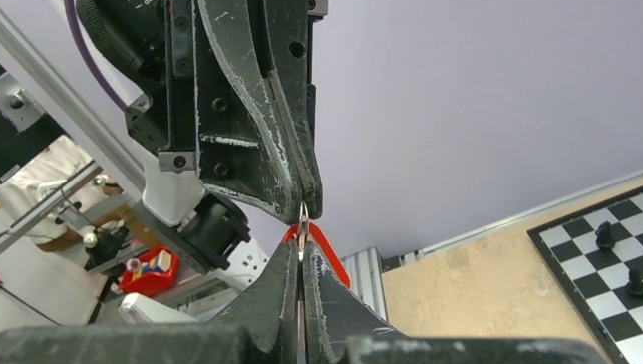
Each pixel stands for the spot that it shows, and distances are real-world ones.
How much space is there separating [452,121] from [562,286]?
0.319 metres

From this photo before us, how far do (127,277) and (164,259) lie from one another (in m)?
0.129

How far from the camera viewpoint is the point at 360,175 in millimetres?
839

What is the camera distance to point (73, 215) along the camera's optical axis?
1.132 meters

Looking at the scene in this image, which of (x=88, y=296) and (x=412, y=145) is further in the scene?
(x=88, y=296)

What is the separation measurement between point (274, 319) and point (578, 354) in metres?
0.057

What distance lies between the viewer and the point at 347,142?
80.0cm

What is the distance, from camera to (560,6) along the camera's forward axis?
0.662 meters

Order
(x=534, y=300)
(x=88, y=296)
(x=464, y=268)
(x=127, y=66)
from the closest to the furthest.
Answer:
(x=127, y=66), (x=534, y=300), (x=464, y=268), (x=88, y=296)

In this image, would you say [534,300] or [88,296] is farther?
[88,296]

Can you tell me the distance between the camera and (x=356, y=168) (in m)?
0.831

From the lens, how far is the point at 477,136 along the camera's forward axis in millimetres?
787

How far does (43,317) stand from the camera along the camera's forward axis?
8.155 feet

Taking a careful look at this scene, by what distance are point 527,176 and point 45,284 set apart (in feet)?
9.275

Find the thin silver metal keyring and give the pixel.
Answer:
(301,220)

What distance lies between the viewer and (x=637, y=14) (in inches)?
26.23

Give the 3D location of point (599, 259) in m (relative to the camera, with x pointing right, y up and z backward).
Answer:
(0.415, -0.117, -0.653)

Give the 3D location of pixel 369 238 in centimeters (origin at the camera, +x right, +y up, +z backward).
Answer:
(10.2, -12.2, -92.9)
